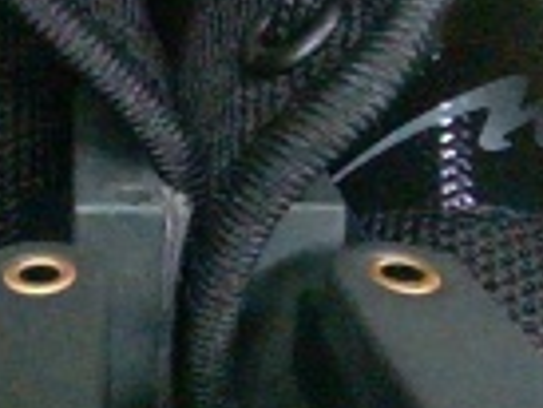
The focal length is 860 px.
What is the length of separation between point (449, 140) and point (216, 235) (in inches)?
1.17

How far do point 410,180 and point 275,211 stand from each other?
21 millimetres

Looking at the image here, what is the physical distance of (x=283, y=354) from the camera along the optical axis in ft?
0.288

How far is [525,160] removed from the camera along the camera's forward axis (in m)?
0.097

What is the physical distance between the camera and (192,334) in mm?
81

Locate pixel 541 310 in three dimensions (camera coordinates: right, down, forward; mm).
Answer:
(26, 10, 94)

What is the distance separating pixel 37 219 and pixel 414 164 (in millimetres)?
41

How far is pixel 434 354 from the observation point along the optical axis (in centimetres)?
7.0

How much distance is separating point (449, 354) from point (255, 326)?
0.022 m

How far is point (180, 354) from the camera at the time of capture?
0.273 feet

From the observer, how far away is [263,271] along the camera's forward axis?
0.283 feet

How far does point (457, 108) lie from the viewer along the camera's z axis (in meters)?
0.096

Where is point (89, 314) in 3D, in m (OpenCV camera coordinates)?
(-0.015, 0.009, 0.070)

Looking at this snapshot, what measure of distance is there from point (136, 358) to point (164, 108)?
0.95 inches

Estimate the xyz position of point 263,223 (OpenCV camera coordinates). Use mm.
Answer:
(-1, 2, 81)

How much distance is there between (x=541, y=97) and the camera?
96 millimetres

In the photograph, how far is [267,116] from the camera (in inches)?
3.39
